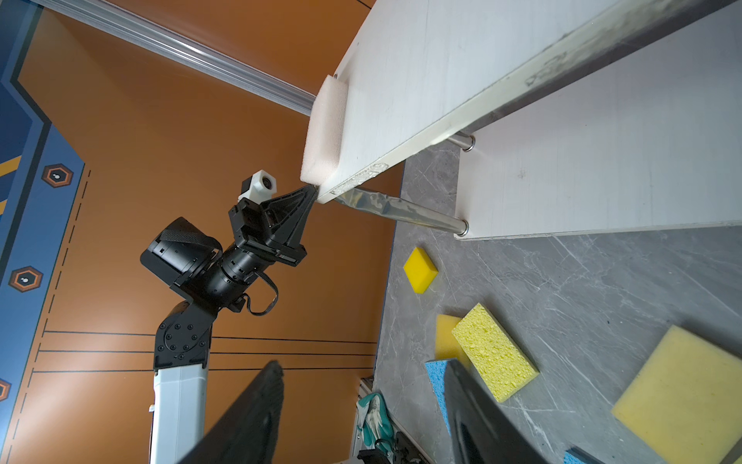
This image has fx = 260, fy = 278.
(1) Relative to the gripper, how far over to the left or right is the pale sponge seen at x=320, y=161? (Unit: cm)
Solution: 4.4 centimeters to the left
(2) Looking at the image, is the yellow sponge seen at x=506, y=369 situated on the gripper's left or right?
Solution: Right
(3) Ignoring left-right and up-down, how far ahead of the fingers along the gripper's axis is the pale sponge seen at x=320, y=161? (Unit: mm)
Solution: 235 millimeters
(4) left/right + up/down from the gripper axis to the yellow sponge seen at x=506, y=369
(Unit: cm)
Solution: 22.8 centimeters to the right, 28.3 centimeters down
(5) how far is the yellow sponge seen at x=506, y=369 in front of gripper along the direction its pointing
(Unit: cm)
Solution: 20.2 centimeters
